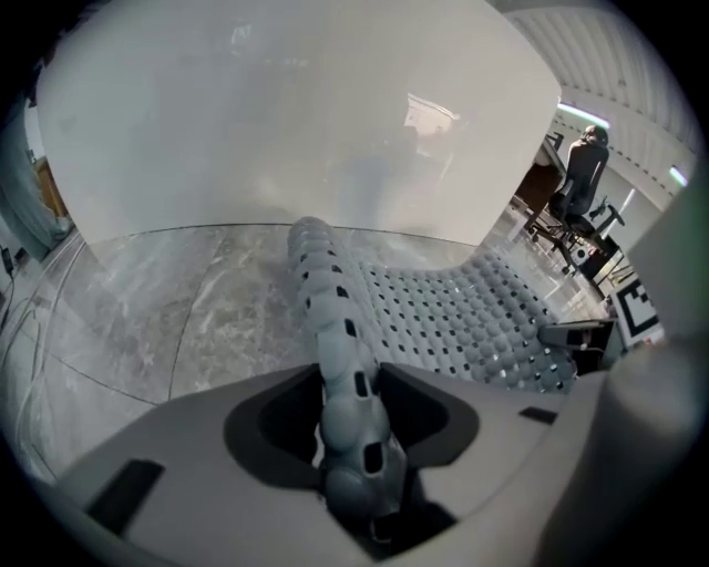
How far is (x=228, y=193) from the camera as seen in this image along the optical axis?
287mm

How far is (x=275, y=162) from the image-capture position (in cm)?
26.8

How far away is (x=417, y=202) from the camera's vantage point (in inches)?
14.14

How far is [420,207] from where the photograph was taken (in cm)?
36.9

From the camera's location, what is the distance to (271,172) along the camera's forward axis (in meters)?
0.279

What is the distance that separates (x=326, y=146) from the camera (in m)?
0.263

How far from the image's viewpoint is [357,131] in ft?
0.817

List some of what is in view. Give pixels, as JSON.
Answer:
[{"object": "white wall", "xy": [277, 122]}]
